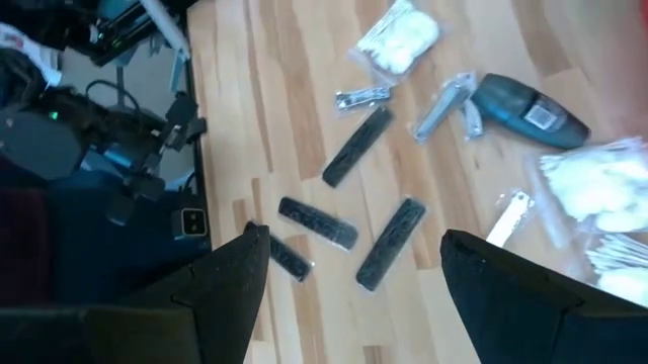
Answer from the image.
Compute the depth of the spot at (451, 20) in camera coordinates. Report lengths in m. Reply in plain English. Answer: The range from the camera to the spot at (451, 20) is 0.400m.
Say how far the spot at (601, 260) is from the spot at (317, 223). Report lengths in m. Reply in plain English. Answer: The actual distance between the spot at (601, 260) and the spot at (317, 223) is close to 0.306m.
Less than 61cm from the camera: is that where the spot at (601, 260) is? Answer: yes
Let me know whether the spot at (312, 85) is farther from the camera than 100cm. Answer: no
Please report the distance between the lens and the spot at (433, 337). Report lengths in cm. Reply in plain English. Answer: The spot at (433, 337) has a depth from the camera of 36.8cm.
